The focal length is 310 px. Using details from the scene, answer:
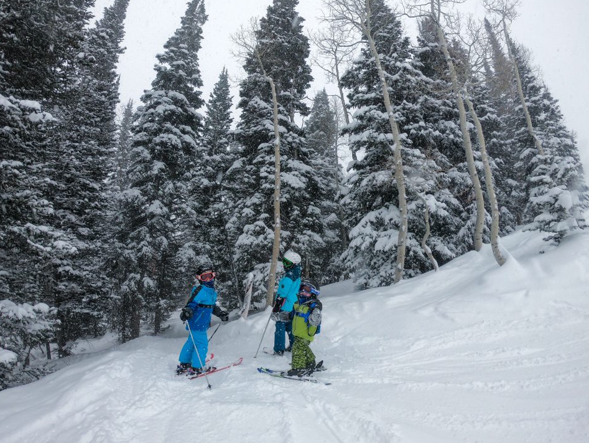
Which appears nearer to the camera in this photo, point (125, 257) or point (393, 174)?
point (393, 174)

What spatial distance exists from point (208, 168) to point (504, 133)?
87.9 ft

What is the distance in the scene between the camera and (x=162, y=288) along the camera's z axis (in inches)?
716

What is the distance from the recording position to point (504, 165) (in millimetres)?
23854

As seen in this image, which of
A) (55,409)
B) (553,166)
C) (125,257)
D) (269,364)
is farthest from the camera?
(125,257)

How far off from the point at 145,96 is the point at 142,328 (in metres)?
19.0

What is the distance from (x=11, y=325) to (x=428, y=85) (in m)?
18.2

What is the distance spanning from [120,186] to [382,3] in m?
24.7

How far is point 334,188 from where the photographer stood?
81.5 feet

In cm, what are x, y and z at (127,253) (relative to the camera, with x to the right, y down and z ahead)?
(-886, 172, 1618)

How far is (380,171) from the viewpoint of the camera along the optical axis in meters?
13.2

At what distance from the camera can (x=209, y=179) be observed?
71.1 ft

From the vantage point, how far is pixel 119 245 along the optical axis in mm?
16911

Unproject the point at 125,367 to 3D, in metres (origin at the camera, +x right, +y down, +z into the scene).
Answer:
(-2.86, 2.45, 5.11)

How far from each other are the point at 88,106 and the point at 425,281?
17274 millimetres

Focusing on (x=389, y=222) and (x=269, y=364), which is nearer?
(x=269, y=364)

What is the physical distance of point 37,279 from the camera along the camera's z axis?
848 centimetres

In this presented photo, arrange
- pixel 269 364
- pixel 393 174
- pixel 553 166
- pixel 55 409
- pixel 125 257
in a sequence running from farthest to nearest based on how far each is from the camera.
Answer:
1. pixel 125 257
2. pixel 393 174
3. pixel 553 166
4. pixel 269 364
5. pixel 55 409

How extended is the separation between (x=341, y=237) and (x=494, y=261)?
13513mm

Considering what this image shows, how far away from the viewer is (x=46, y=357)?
19.1 m

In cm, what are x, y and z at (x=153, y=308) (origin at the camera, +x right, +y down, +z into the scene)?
(-848, 519, 1832)

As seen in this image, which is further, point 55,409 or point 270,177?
point 270,177

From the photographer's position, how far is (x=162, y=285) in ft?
59.8
